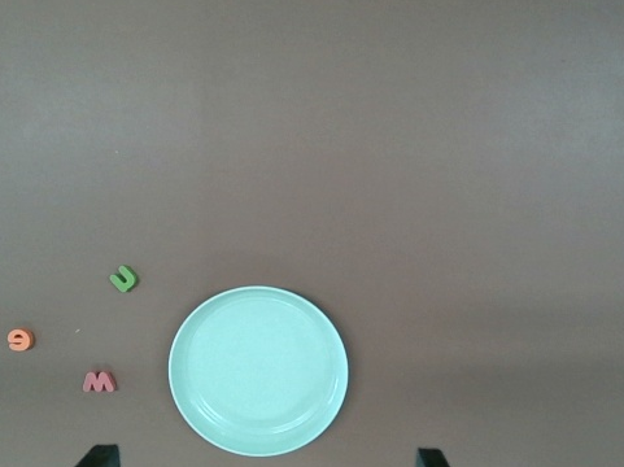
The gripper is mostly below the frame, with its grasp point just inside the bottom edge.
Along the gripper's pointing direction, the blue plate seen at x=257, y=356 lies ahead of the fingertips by 40.2 cm.
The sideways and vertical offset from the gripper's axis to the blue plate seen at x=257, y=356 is 4.0 cm left and 7.7 cm down.
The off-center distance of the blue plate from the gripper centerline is 4.0 cm left.
